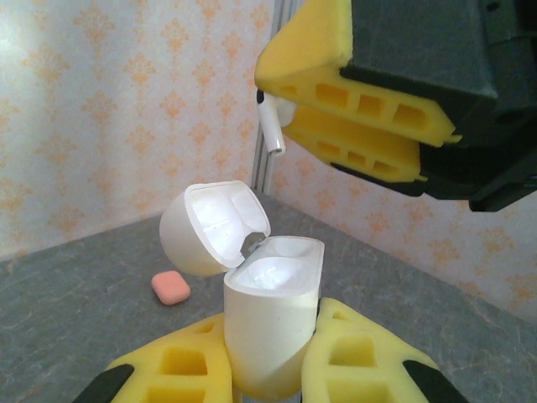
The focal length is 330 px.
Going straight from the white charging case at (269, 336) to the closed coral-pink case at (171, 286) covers 0.442 meters.
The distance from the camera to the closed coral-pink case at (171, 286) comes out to 0.475 meters.
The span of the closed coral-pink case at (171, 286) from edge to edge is 0.045 meters.
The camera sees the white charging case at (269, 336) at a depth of 0.065 meters.
